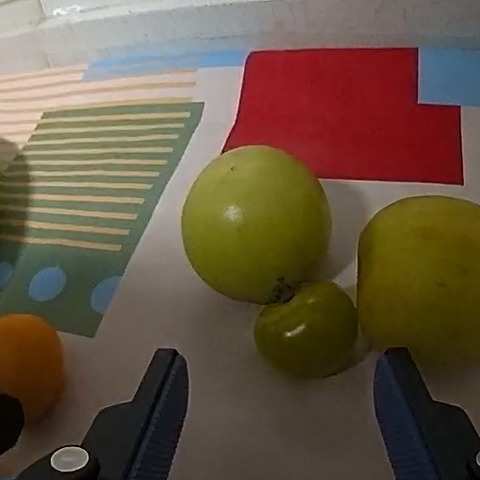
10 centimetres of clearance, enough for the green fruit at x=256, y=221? Yes.
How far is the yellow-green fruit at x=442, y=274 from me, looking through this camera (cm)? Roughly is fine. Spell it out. Twelve centimetres.
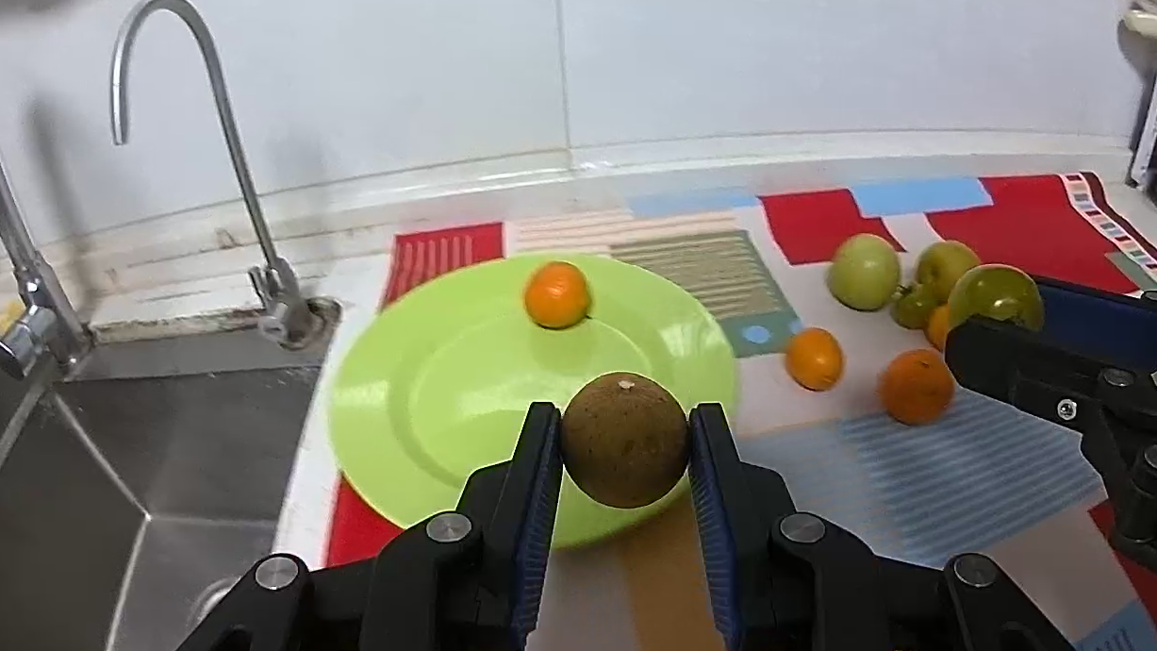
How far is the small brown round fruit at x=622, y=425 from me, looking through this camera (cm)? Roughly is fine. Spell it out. Eleven centimetres.
